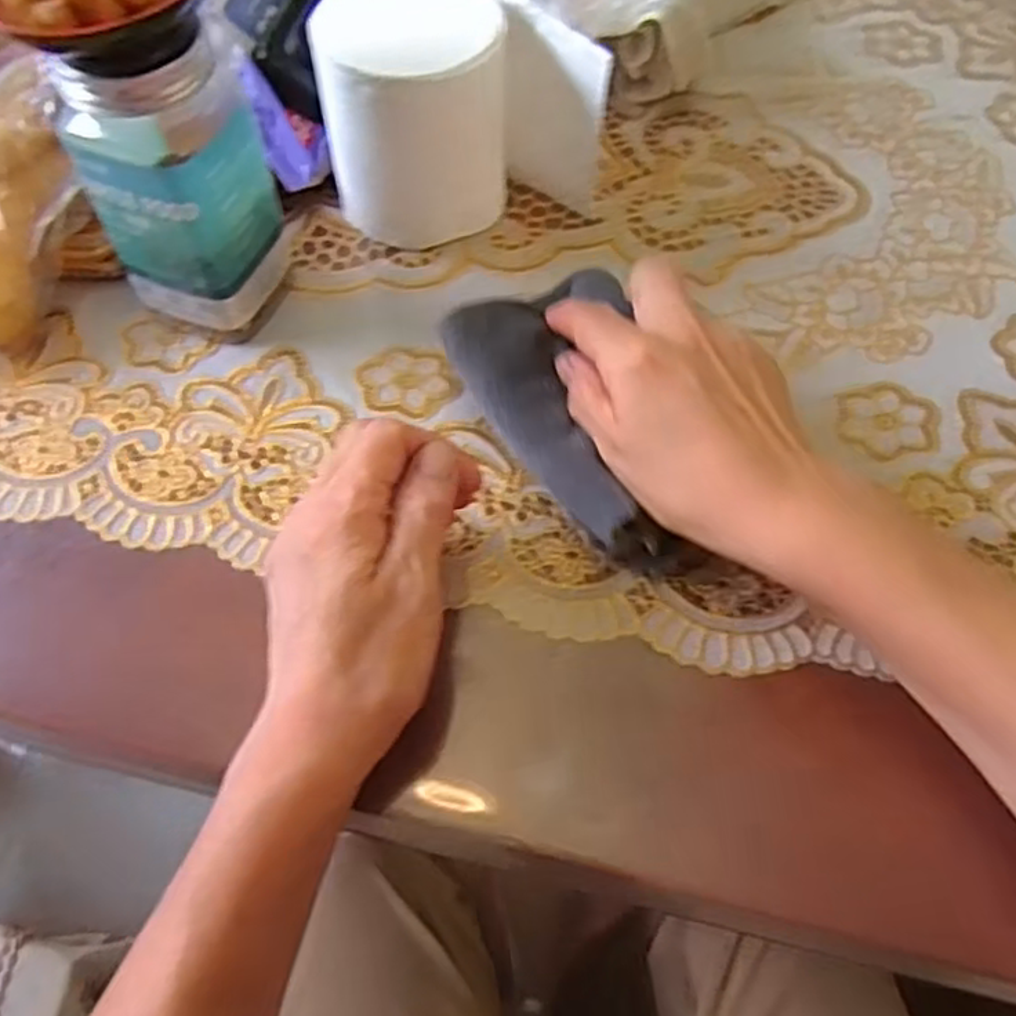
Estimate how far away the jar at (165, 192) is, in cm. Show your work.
Edge pixels: (155, 67), (230, 333)
Actual span ≈ 13.0 cm
Apparent span = √((230 - 155)² + (333 - 67)²) = 276 px
Focal length ≈ 870 px
Depth = focal length × actual span / apparent span = 870 × 13.0 / 276 = 41.0 cm
